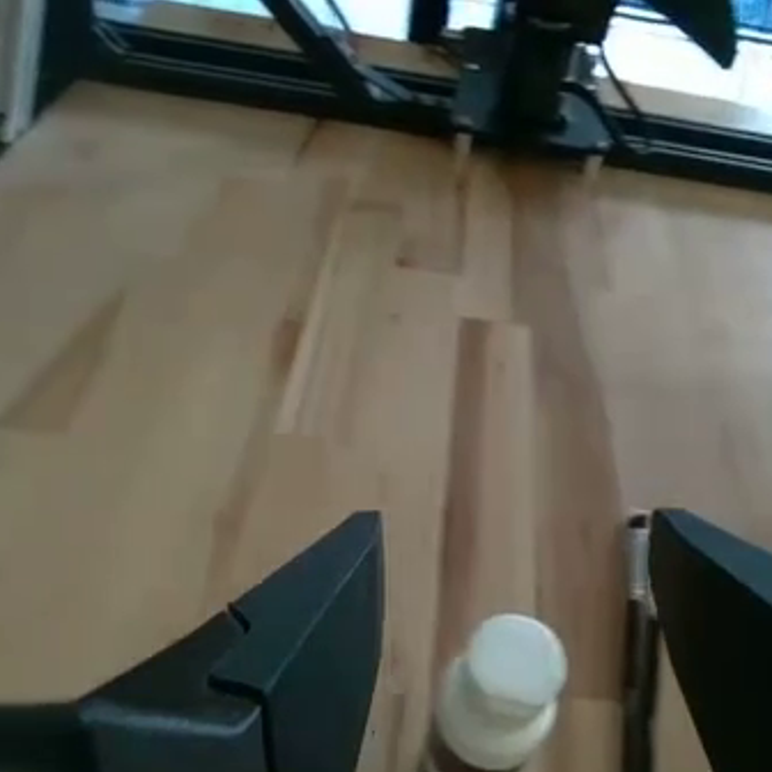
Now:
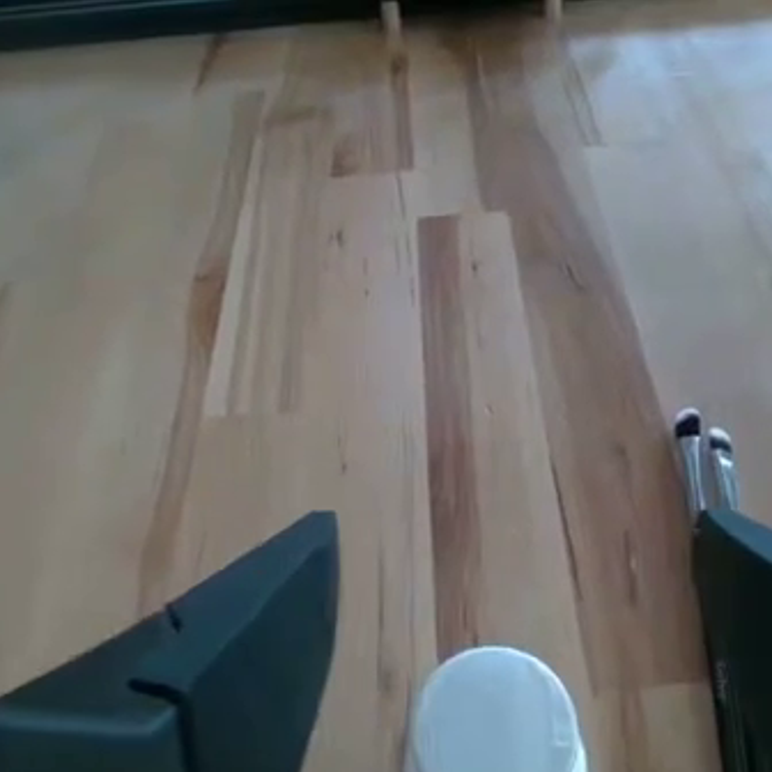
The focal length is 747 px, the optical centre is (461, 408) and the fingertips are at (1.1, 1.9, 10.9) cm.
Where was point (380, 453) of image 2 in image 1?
[411, 492]
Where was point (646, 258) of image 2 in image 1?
[630, 390]
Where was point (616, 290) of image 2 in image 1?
[603, 409]
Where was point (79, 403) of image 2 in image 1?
[176, 398]
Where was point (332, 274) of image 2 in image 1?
[387, 346]
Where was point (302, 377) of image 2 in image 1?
[355, 421]
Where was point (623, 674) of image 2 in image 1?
[564, 690]
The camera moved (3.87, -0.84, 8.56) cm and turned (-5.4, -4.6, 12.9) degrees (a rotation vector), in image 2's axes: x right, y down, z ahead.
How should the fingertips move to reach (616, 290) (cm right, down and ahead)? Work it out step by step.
Same point in image 1: (603, 409)
Lens distortion: small
Corrected for the turn = (603, 409) rotated by (5.4, 4.6, -12.9) degrees = (655, 299)
Shift in x = 655 − 616 = 39 px
Pixels from centre = 655 − 461 = 194 px
Depth = (focal length × move right − pixels from centre × move ahead) ÷ shift = (747 × 3.87 − 194 × 8.56) ÷ 39 = (2890.89 − 1660.64) ÷ 39 = 1230.25 ÷ 39 = 31.5 cm
Right of the camera = (x − centre x) × depth ÷ focal length = (616 − 461) × 31.5 ÷ 747 = 6.5 cm
Down from the camera = (y − centre y) × depth ÷ focal length = (290 − 408) × 31.5 ÷ 747 = -5.0 cm
From the fingertips = (right, down, depth) − fingertips = (6.5, -5.0, 31.5) − (1.1, 1.9, 10.9) = (5.4, -6.9, 20.6) cm
Between the fingers? no
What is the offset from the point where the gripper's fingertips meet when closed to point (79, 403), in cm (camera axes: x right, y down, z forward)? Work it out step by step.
Same point in image 1: (176, 398)
Lens distortion: small
Corrected for the turn = (176, 398) rotated by (5.4, 4.6, -12.9) degrees = (239, 385)
Shift in x = 239 − 79 = 160 px
Pixels from centre = 239 − 461 = -222 px
Depth = (focal length × move right − pixels from centre × move ahead) ÷ shift = (747 × 3.87 − (-222) × 8.56) ÷ 160 = (2890.89 − (-1900.32)) ÷ 160 = 4791.21 ÷ 160 = 29.9 cm
Right of the camera = (x − centre x) × depth ÷ focal length = (79 − 461) × 29.9 ÷ 747 = -15.3 cm
Down from the camera = (y − centre y) × depth ÷ focal length = (403 − 408) × 29.9 ÷ 747 = -0.2 cm
From the fingertips = (right, down, depth) − fingertips = (-15.3, -0.2, 29.9) − (1.1, 1.9, 10.9) = (-16.4, -2.1, 19.0) cm
Between the fingers? no
